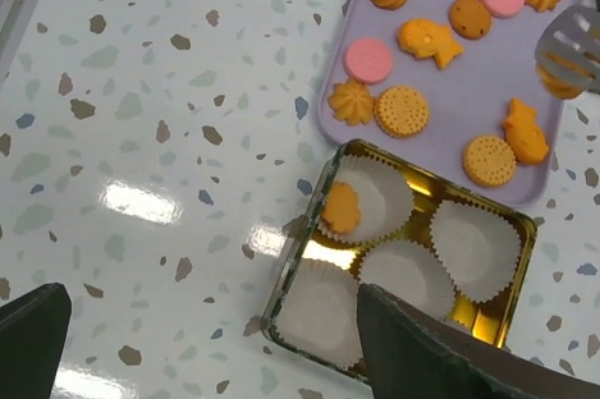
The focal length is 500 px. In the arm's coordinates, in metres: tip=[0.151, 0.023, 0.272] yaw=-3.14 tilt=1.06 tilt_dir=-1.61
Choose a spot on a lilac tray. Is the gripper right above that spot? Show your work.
Lilac tray: at (467, 95)
Going straight down, the gripper lands at: (196, 309)
Gap right in the picture ≈ 0.248 m
Gap up in the picture ≈ 0.198 m
Picture right, in the arm's axes = (cos(yaw), sin(yaw)) = (cos(-3.14), sin(-3.14)) = (-1.000, -0.002)
Picture up, in the arm's axes = (-sin(yaw), cos(yaw)) = (0.002, -1.000)
Move = gap right × picture right + gap up × picture up = 0.248 × (-1.000, -0.002) + 0.198 × (0.002, -1.000) = (-0.248, -0.198) m
Goal = tip + move = (0.151, 0.023) + (-0.248, -0.198) = (-0.097, -0.175) m
Distance to move = √((-0.248)² + (-0.198)²) = 0.317 m
Lined up (within 0.02 m)? 0.317 ≥ 0.02, so no
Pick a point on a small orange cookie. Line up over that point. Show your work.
Small orange cookie: at (490, 163)
Going straight down, the gripper lands at: (196, 309)
Gap right in the picture ≈ 0.258 m
Gap up in the picture ≈ 0.129 m
Picture right, in the arm's axes = (cos(yaw), sin(yaw)) = (cos(-3.14), sin(-3.14)) = (-1.000, -0.002)
Picture up, in the arm's axes = (-sin(yaw), cos(yaw)) = (0.002, -1.000)
Move = gap right × picture right + gap up × picture up = 0.258 × (-1.000, -0.002) + 0.129 × (0.002, -1.000) = (-0.258, -0.130) m
Goal = tip + move = (0.151, 0.023) + (-0.258, -0.130) = (-0.107, -0.107) m
Distance to move = √((-0.258)² + (-0.130)²) = 0.289 m
Lined up before the move (within 0.02 m)? 0.289 ≥ 0.02, so no
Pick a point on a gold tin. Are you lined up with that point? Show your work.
Gold tin: at (488, 319)
Going straight down, the gripper lands at: (196, 309)
Gap right in the picture ≈ 0.229 m
Gap up in the picture ≈ -0.007 m
Picture right, in the arm's axes = (cos(yaw), sin(yaw)) = (cos(-3.14), sin(-3.14)) = (-1.000, -0.002)
Picture up, in the arm's axes = (-sin(yaw), cos(yaw)) = (0.002, -1.000)
Move = gap right × picture right + gap up × picture up = 0.229 × (-1.000, -0.002) + (-0.007) × (0.002, -1.000) = (-0.229, 0.007) m
Goal = tip + move = (0.151, 0.023) + (-0.229, 0.007) = (-0.078, 0.030) m
Distance to move = √((-0.229)² + 0.007²) = 0.229 m
Lined up (within 0.02 m)? 0.229 ≥ 0.02, so no
